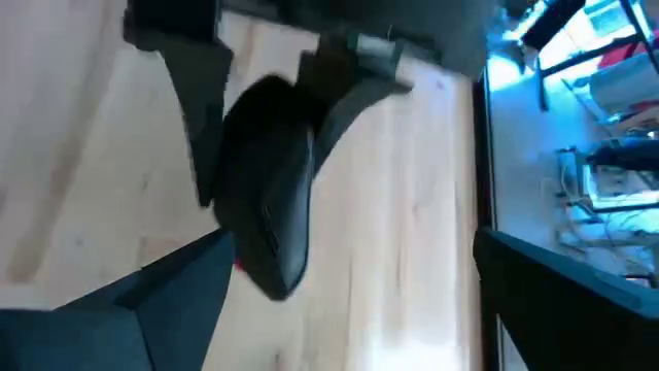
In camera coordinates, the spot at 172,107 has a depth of 23.7 centimeters.
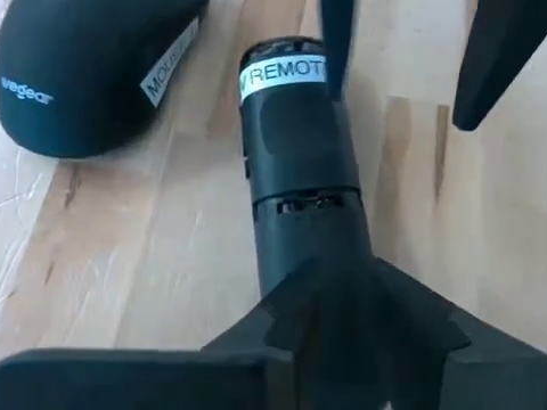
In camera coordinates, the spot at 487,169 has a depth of 15.2 centimeters.
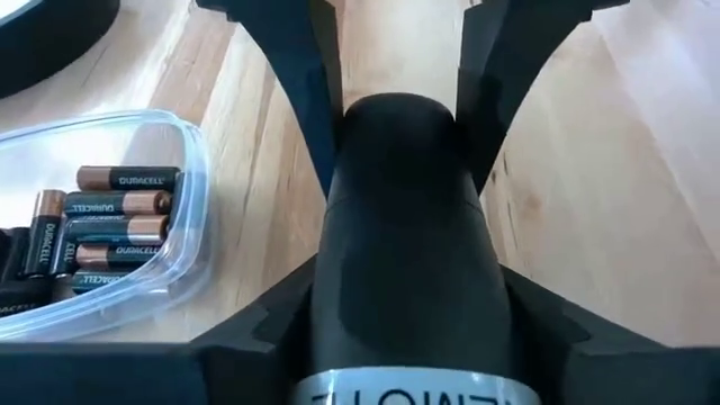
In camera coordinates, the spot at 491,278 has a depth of 7.3 centimeters.
